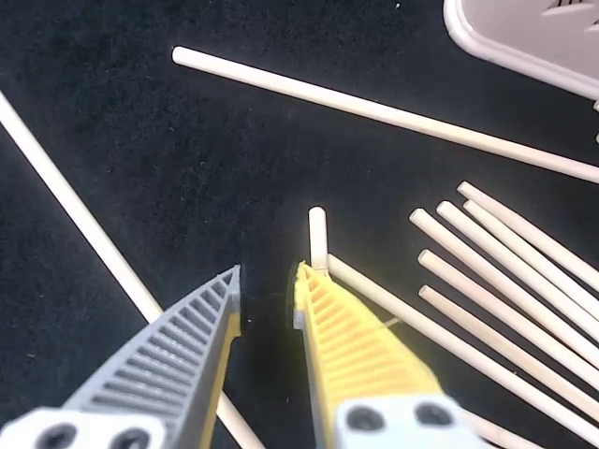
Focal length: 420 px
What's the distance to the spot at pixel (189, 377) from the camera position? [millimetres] 81 mm
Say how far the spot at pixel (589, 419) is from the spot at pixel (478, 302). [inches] 2 in
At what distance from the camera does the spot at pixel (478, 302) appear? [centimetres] 15 cm
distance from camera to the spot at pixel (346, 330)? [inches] 4 in
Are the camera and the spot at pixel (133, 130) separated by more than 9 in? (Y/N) N
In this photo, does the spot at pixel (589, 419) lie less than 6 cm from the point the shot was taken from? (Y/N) N
